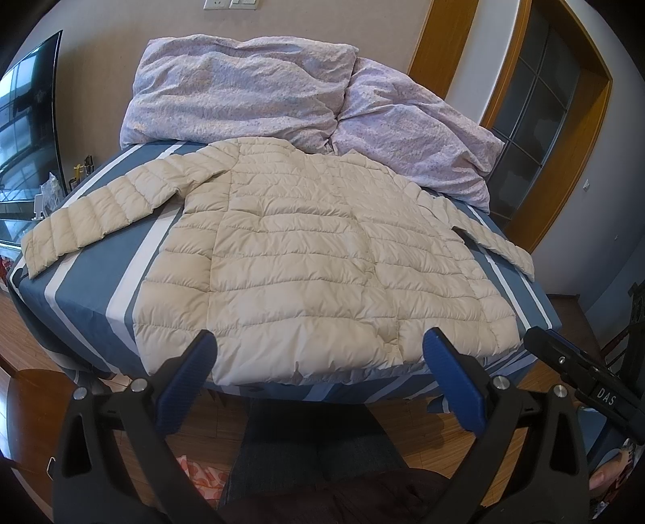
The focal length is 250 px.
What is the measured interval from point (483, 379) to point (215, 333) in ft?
0.703

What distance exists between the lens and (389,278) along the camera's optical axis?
0.307 meters

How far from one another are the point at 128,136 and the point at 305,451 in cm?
86.0

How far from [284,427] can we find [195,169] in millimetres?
481

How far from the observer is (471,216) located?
0.658 meters

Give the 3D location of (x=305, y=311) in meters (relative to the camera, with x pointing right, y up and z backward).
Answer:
(-0.015, -0.046, -0.228)

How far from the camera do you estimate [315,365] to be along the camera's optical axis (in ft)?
0.660

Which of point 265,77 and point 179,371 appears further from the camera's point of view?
point 265,77

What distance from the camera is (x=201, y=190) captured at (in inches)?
13.69

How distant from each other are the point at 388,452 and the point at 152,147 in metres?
0.868

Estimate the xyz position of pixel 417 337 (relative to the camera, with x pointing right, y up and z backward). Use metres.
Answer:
(0.107, -0.083, -0.251)

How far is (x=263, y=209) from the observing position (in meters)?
0.351

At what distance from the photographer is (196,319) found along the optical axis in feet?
0.702

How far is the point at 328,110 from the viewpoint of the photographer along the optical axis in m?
0.592

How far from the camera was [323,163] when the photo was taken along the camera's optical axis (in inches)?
21.40

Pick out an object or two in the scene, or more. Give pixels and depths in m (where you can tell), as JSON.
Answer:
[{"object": "bed", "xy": [92, 282]}, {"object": "jacket", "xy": [306, 258], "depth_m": 0.284}]

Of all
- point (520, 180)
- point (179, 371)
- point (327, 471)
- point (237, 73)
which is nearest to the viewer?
point (179, 371)

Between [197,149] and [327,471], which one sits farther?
[197,149]
